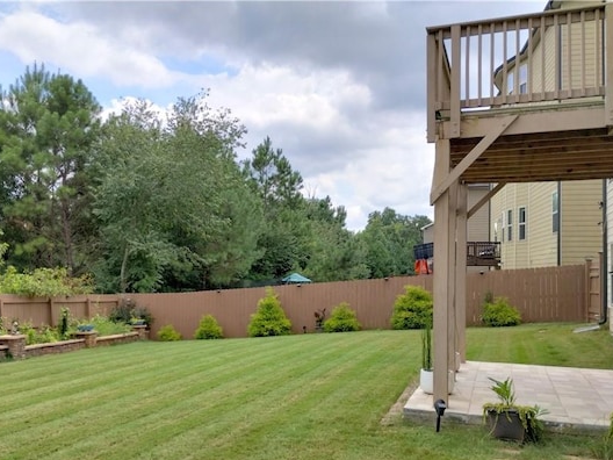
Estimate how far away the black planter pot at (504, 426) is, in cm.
393.4
